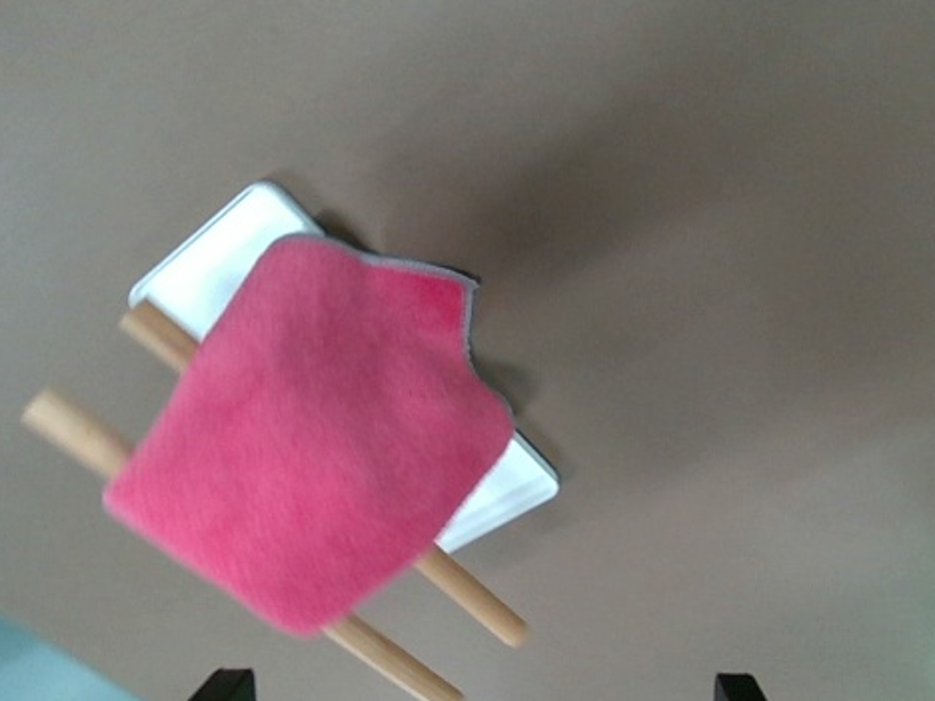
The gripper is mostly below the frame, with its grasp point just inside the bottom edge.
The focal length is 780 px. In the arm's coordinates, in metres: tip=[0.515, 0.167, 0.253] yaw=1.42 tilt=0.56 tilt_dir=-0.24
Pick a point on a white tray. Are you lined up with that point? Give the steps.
White tray: pixel (200, 276)
Going straight down, the gripper lands at: (539, 198)
Offset right in the picture ≈ -0.174 m
Offset up in the picture ≈ -0.038 m
Picture right, in the arm's axes = (cos(yaw), sin(yaw)) = (cos(1.42), sin(1.42)) = (0.150, 0.989)
Picture up, in the arm's axes = (-sin(yaw), cos(yaw)) = (-0.989, 0.150)
Move = offset right × picture right + offset up × picture up = -0.174 × (0.150, 0.989) + (-0.038) × (-0.989, 0.150) = (0.011, -0.178) m
Goal = tip + move = (0.515, 0.167) + (0.011, -0.178) = (0.526, -0.011) m
Distance to move = √(0.011² + (-0.178)²) = 0.178 m
Lined up (within 0.02 m)? 0.178 ≥ 0.02, so no
